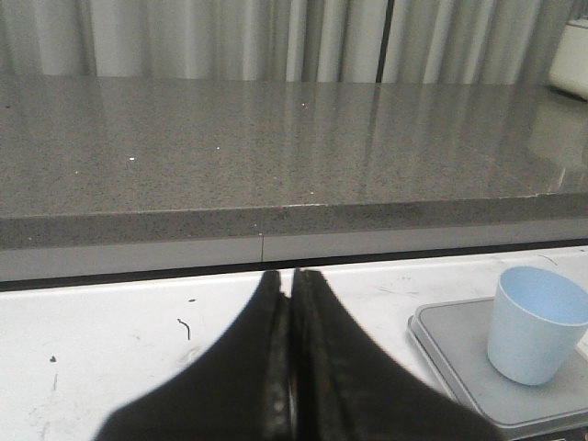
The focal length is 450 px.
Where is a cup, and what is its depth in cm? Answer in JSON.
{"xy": [524, 346], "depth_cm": 37.7}
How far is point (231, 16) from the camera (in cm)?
106.0
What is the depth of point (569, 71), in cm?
113.1
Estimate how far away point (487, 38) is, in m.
1.19
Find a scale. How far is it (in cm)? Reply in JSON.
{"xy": [450, 331], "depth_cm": 45.4}
